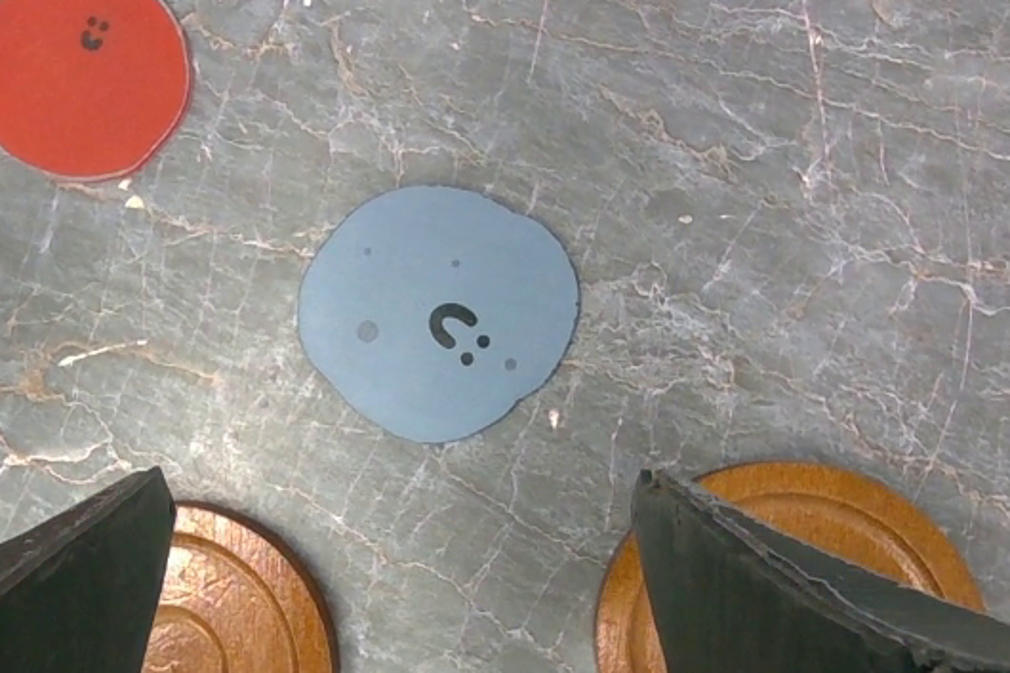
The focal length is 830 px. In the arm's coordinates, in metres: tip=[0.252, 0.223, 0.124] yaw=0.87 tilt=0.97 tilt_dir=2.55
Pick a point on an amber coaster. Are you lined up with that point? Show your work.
Amber coaster: at (829, 506)
Spot straight below the gripper: (456, 474)
Error right in the picture ≈ 0.110 m
Error up in the picture ≈ -0.008 m
Picture right, in the arm's axes = (cos(yaw), sin(yaw)) = (cos(0.87), sin(0.87)) = (0.645, 0.764)
Picture up, in the arm's axes = (-sin(yaw), cos(yaw)) = (-0.764, 0.645)
Move = error right × picture right + error up × picture up = 0.110 × (0.645, 0.764) + (-0.008) × (-0.764, 0.645) = (0.077, 0.079) m
New position = tip + move = (0.252, 0.223) + (0.077, 0.079) = (0.329, 0.302) m
Distance to move = √(0.077² + 0.079²) = 0.110 m
Lined up (within 0.02 m)? 0.110 ≥ 0.02, so no
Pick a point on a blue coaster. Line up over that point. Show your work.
Blue coaster: at (437, 290)
Spot straight below the gripper: (456, 474)
Error right in the picture ≈ -0.006 m
Error up in the picture ≈ 0.059 m
Picture right, in the arm's axes = (cos(yaw), sin(yaw)) = (cos(0.87), sin(0.87)) = (0.645, 0.764)
Picture up, in the arm's axes = (-sin(yaw), cos(yaw)) = (-0.764, 0.645)
Move = error right × picture right + error up × picture up = -0.006 × (0.645, 0.764) + 0.059 × (-0.764, 0.645) = (-0.049, 0.033) m
New position = tip + move = (0.252, 0.223) + (-0.049, 0.033) = (0.203, 0.256) m
Distance to move = √((-0.049)² + 0.033²) = 0.059 m
Lined up to begin with (within 0.02 m)? 0.059 ≥ 0.02, so no
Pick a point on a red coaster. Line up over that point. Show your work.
Red coaster: at (77, 58)
Spot straight below the gripper: (456, 474)
Error right in the picture ≈ -0.135 m
Error up in the picture ≈ 0.148 m
Picture right, in the arm's axes = (cos(yaw), sin(yaw)) = (cos(0.87), sin(0.87)) = (0.645, 0.764)
Picture up, in the arm's axes = (-sin(yaw), cos(yaw)) = (-0.764, 0.645)
Move = error right × picture right + error up × picture up = -0.135 × (0.645, 0.764) + 0.148 × (-0.764, 0.645) = (-0.200, -0.008) m
New position = tip + move = (0.252, 0.223) + (-0.200, -0.008) = (0.052, 0.215) m
Distance to move = √((-0.200)² + (-0.008)²) = 0.200 m
Lined up to begin with (within 0.02 m)? 0.200 ≥ 0.02, so no
